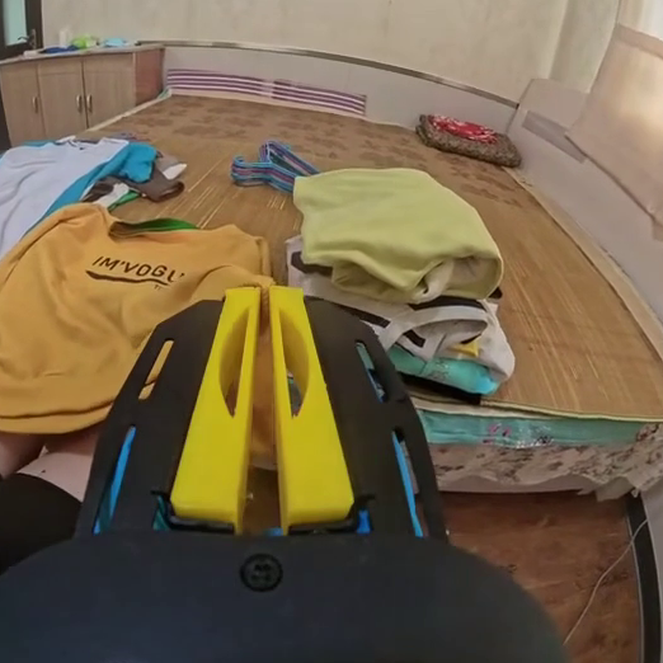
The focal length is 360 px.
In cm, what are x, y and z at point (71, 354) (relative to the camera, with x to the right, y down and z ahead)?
(-37.1, 4.3, 42.8)

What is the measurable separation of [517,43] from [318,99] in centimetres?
152.9

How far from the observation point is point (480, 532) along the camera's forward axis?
101.2 cm

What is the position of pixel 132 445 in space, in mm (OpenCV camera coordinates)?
(-40, 25, 65)

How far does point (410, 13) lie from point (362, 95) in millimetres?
677

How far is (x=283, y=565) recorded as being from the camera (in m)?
0.049

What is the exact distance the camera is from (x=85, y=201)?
69.4cm

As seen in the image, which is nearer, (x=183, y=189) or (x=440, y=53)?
(x=183, y=189)

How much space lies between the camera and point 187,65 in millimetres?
1897

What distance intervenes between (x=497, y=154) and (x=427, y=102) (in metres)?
0.629

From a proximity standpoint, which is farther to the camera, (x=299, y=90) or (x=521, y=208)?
(x=299, y=90)

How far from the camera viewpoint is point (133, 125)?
53.85 inches

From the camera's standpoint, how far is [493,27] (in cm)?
178.7

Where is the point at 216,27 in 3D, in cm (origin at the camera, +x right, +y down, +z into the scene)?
(-67.1, -202.7, 175.3)

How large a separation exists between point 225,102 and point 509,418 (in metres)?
2.319

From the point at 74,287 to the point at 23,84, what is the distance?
2.428 metres

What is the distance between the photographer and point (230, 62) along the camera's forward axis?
1.925m

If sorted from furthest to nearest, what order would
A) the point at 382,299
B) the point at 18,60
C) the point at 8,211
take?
the point at 18,60 → the point at 8,211 → the point at 382,299

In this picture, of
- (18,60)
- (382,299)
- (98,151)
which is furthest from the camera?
(18,60)

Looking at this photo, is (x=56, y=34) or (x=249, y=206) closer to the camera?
(x=249, y=206)

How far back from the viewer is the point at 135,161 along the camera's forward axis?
83.2cm

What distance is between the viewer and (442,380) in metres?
0.573

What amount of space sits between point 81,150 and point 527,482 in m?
1.603
